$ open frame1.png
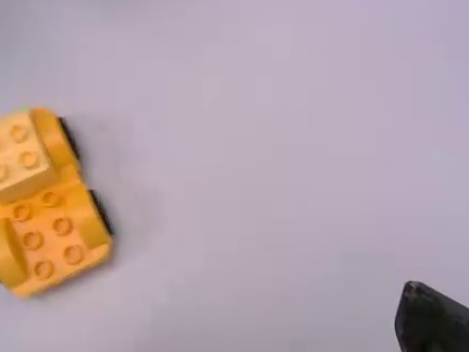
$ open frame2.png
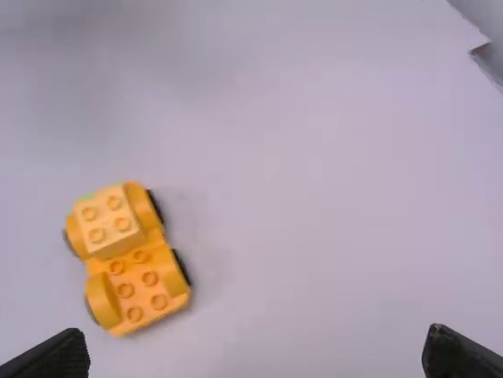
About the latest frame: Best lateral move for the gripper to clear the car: right.
